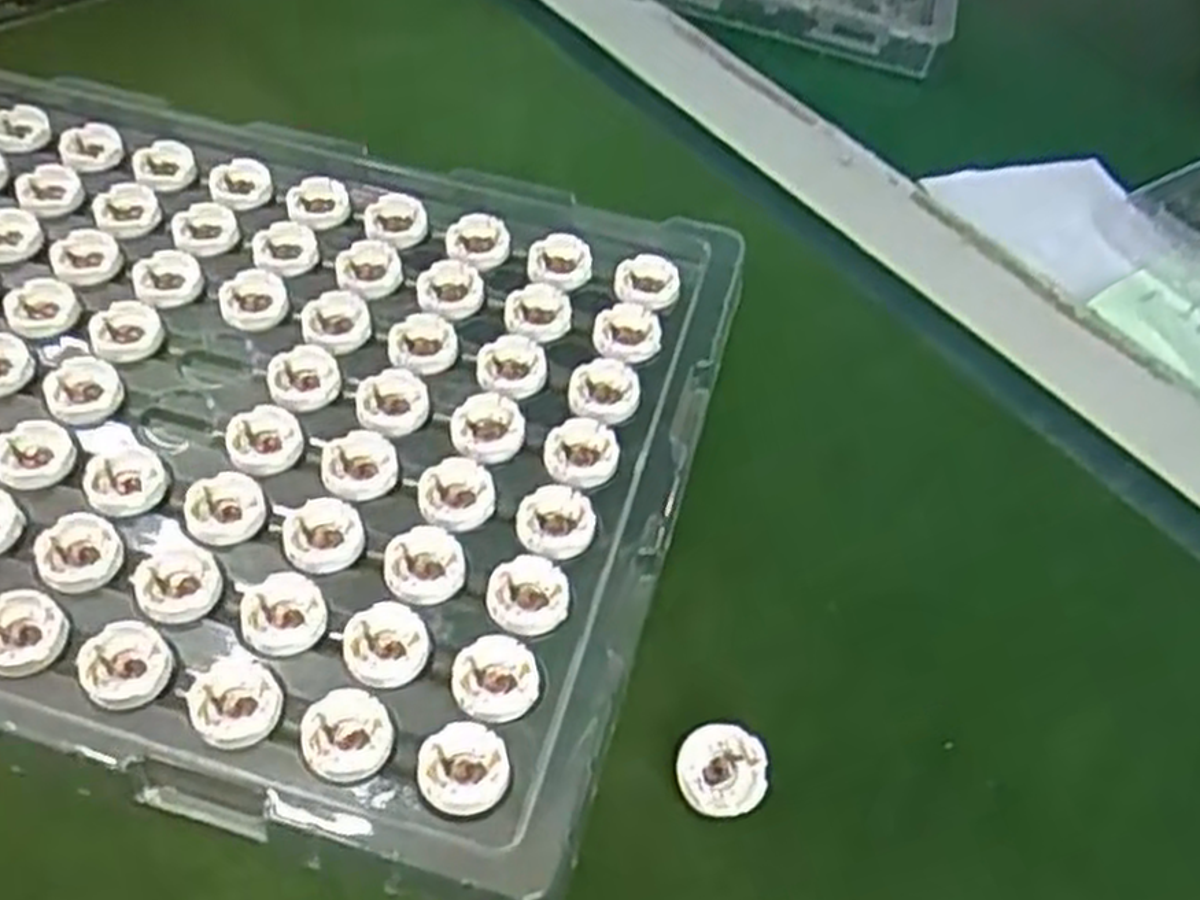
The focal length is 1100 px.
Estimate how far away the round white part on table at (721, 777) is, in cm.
28.6
